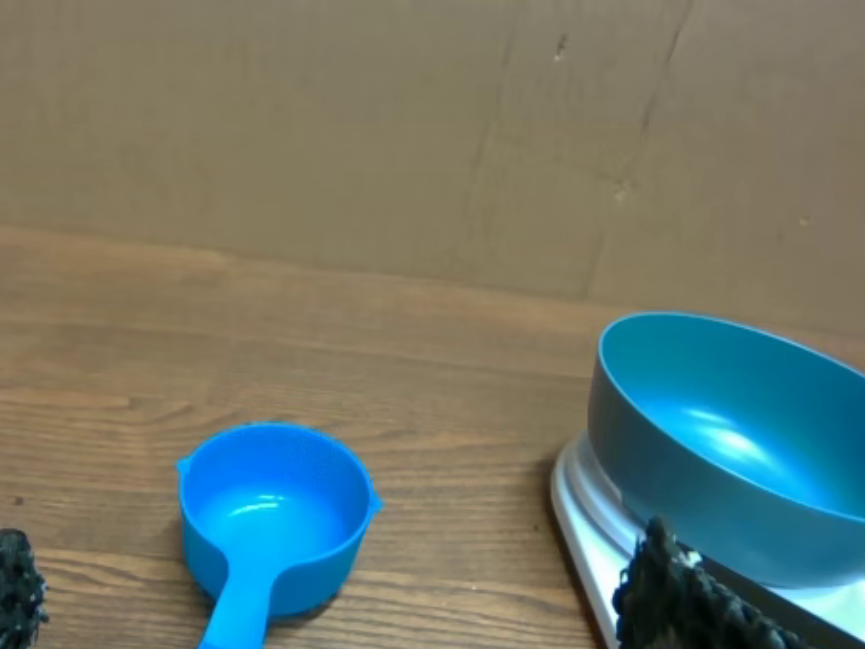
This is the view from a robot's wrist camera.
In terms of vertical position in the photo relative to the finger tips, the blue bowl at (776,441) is further up.
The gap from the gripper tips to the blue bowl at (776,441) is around 37 cm.
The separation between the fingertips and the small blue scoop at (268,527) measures 22 cm.
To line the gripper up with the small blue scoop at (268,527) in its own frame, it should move 4 cm left and 14 cm down.
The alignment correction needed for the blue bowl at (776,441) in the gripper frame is 25 cm right and 14 cm down.
